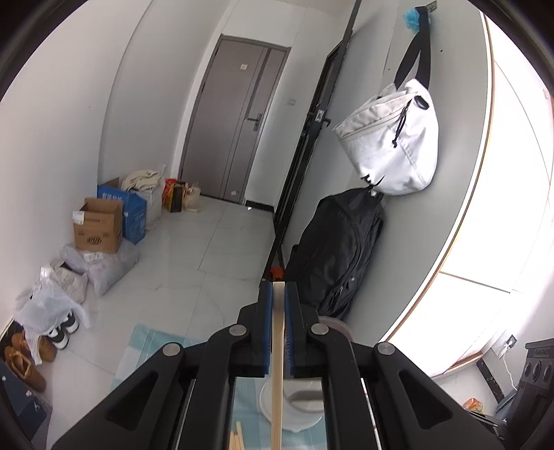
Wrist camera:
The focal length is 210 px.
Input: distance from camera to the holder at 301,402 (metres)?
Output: ~0.220 metres.
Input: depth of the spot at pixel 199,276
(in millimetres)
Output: ~1154 millimetres.
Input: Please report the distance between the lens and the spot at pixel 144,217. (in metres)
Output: ~1.217 metres.
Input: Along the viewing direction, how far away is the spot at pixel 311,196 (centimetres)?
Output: ~122.7 centimetres.
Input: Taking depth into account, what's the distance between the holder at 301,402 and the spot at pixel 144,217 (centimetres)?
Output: ~138.8 centimetres.
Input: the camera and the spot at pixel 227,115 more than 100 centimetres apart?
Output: Yes.
